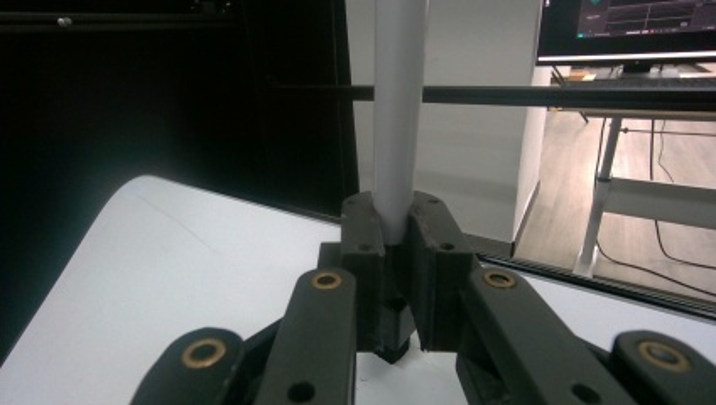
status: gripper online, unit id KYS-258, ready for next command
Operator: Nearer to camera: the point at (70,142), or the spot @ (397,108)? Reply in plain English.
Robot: The spot @ (397,108), by the look of it.
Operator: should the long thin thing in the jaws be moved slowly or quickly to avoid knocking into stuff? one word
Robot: slowly
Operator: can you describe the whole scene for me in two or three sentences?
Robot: a dark gripper with brass-coloured rings at its joints is holding a white rod-like object upright over a white surface. the left side of the background is very dark, with a pale panel in the middle. on the right there's part of a screen, a light-coloured frame or leg, and some cables over a wood-look floor.
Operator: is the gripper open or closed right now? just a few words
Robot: closed around something
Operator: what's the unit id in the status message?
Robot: it's KYS-258
